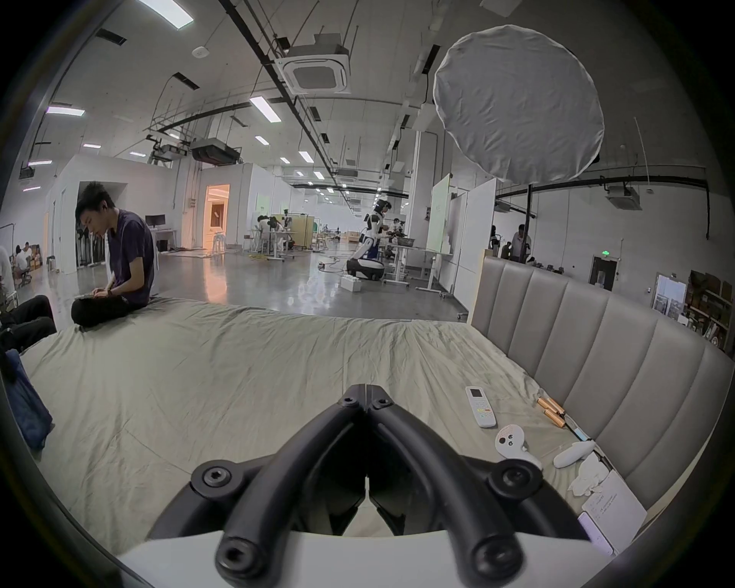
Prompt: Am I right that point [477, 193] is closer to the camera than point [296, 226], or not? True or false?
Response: True.

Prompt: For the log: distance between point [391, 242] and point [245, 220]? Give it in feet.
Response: 15.8 feet.

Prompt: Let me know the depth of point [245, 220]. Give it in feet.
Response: 19.4 feet.

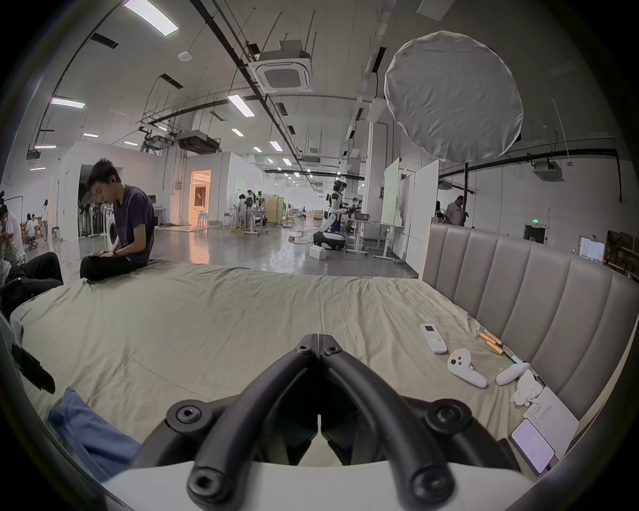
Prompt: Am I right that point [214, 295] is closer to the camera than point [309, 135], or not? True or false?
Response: True.

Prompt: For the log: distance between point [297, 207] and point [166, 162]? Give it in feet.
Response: 18.7 feet.

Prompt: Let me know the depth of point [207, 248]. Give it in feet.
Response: 11.5 feet.

